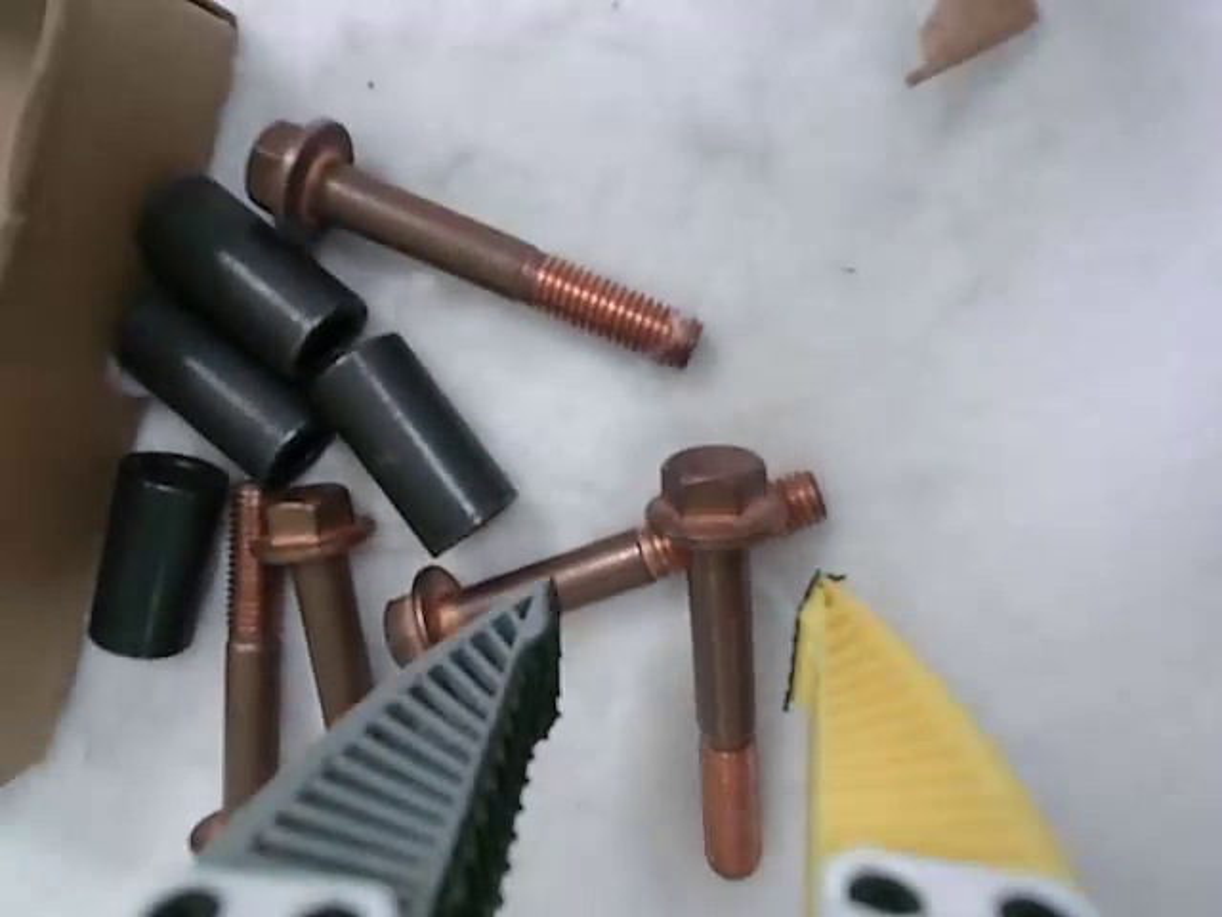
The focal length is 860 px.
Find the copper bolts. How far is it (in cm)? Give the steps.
Pixel: (468, 237)
Endpoints: (250, 151), (683, 311)
Apparent size = √((683 − 250)² + (311 − 151)²) = 462 px
True size ≈ 7.7 cm
Distance from the camera = focal length × true size ÷ apparent size = 860 × 7.7 ÷ 462 = 14.3 cm
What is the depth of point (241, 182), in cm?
16.3
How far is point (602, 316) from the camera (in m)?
0.14
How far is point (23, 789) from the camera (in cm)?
21.1
